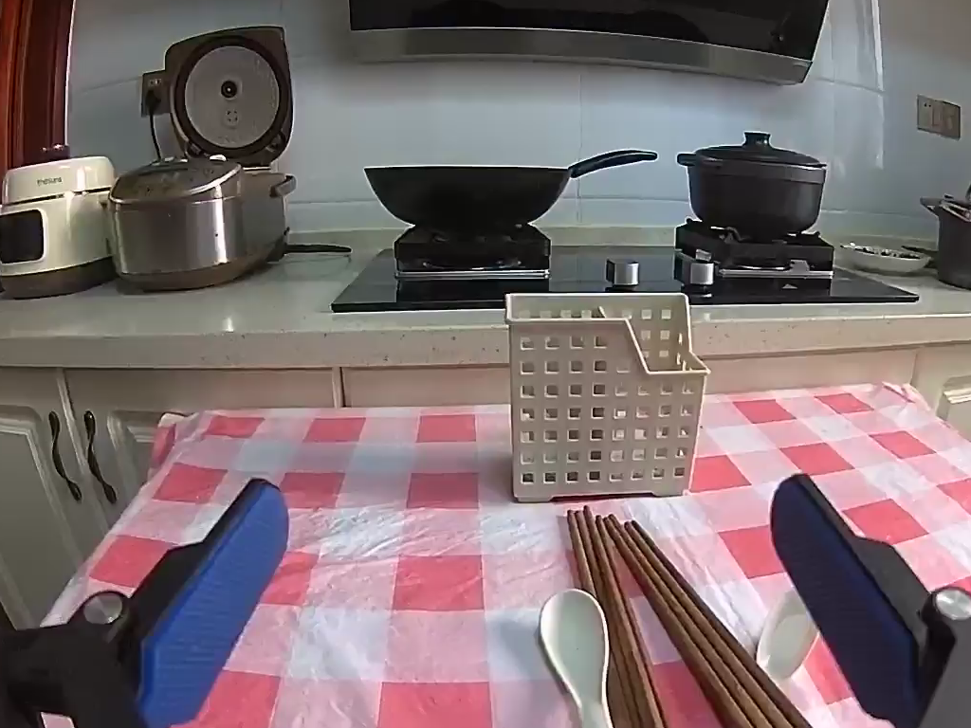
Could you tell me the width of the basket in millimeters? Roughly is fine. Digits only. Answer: 143
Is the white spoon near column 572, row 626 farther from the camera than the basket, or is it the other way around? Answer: basket
